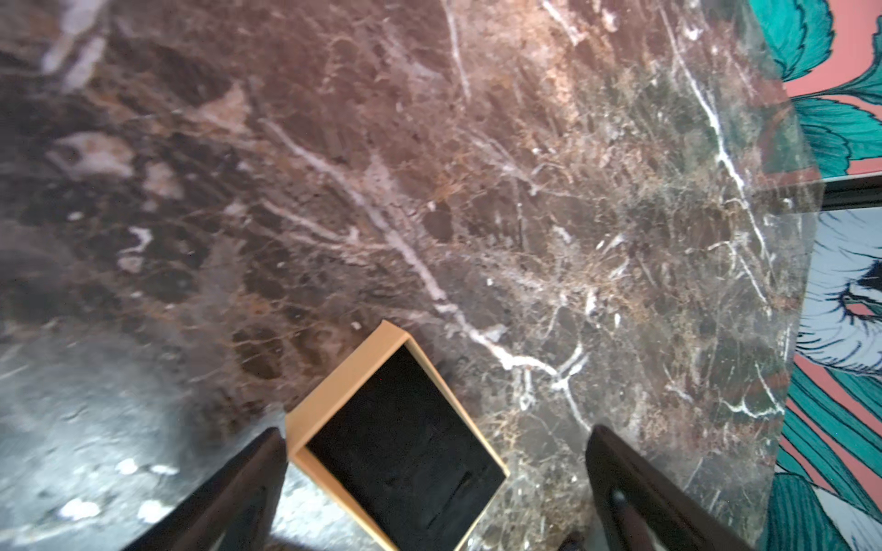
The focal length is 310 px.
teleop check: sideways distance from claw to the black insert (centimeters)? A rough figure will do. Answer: Left: 1 centimetre
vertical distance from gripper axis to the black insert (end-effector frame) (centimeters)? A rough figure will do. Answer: Down: 2 centimetres
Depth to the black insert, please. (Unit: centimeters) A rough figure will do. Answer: 11 centimetres
